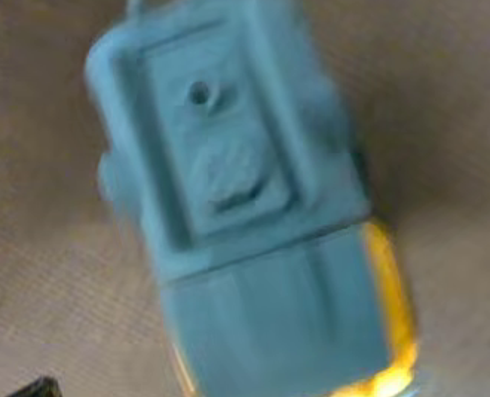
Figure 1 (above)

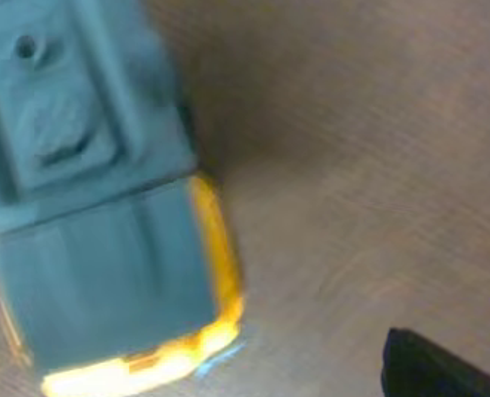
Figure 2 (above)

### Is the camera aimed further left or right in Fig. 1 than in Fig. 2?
Left

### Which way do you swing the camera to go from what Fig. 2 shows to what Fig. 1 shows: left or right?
Left

